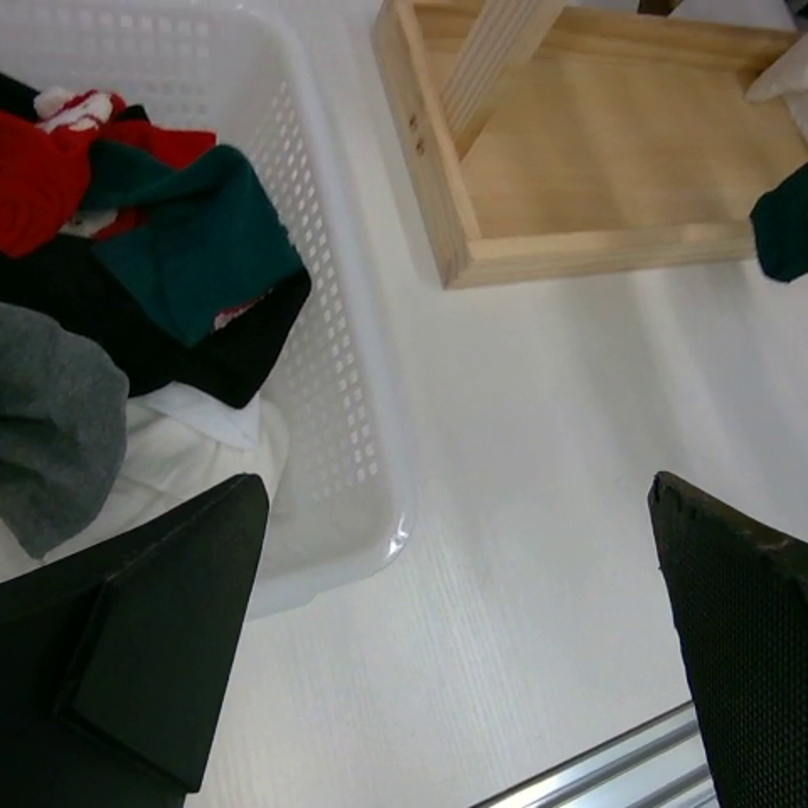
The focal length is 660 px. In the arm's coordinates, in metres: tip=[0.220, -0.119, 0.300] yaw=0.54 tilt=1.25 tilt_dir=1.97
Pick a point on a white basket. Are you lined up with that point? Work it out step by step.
White basket: at (219, 66)
Going straight down, the gripper lands at: (307, 570)
Error right in the image ≈ -0.075 m
Error up in the image ≈ 0.306 m
Image right, in the arm's axes = (cos(yaw), sin(yaw)) = (cos(0.54), sin(0.54)) = (0.858, 0.514)
Image up, in the arm's axes = (-sin(yaw), cos(yaw)) = (-0.514, 0.858)
Move = error right × image right + error up × image up = -0.075 × (0.858, 0.514) + 0.306 × (-0.514, 0.858) = (-0.222, 0.224) m
Goal = tip + move = (0.220, -0.119) + (-0.222, 0.224) = (-0.002, 0.105) m
Distance to move = √((-0.222)² + 0.224²) = 0.315 m
Lined up (within 0.02 m)? 0.315 ≥ 0.02, so no
